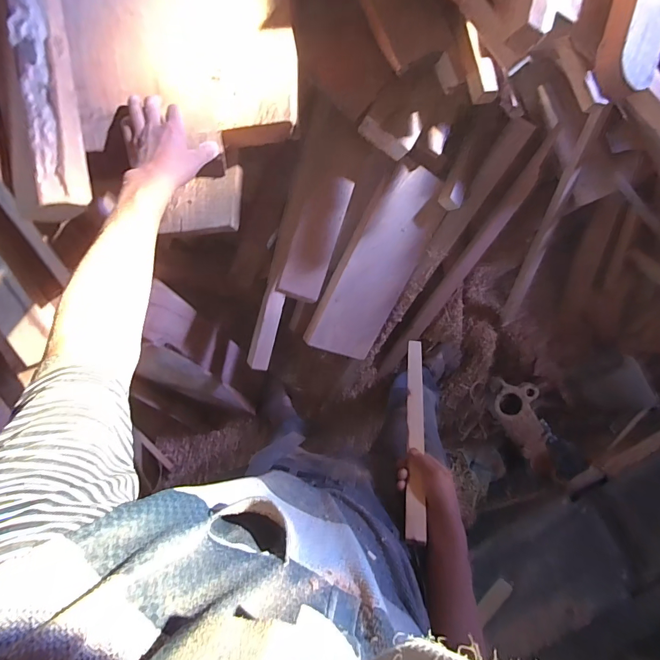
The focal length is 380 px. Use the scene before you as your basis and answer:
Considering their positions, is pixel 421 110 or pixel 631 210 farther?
pixel 631 210

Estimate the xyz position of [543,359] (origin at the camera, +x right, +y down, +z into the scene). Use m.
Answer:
(0.701, 0.098, 1.261)

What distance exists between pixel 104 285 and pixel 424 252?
837 mm

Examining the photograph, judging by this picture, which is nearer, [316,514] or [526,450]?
[316,514]

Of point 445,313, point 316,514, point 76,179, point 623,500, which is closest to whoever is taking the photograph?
point 316,514

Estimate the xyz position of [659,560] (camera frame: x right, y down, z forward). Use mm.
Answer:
(660, 462, 769)

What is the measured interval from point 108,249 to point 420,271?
824mm

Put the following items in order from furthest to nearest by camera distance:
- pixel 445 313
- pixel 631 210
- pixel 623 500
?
pixel 631 210 > pixel 445 313 > pixel 623 500

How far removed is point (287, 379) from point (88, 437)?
1.063m

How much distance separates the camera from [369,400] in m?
1.308

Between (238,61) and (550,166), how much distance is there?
784 millimetres

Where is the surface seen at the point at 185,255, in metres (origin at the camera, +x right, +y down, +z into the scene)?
(-0.364, -0.187, 0.968)

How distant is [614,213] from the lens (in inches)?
48.08

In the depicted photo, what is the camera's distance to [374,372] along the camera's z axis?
127.5 cm

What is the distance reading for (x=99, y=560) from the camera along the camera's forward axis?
0.726 ft

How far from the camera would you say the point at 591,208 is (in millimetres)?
1238

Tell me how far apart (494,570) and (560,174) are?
93.4 cm

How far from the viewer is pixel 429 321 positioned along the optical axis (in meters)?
1.190

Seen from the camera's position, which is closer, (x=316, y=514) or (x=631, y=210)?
(x=316, y=514)

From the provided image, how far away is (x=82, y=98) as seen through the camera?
1.861 feet

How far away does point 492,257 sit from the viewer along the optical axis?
1181 millimetres

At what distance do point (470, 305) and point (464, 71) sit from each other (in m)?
0.662

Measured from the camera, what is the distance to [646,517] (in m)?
0.766
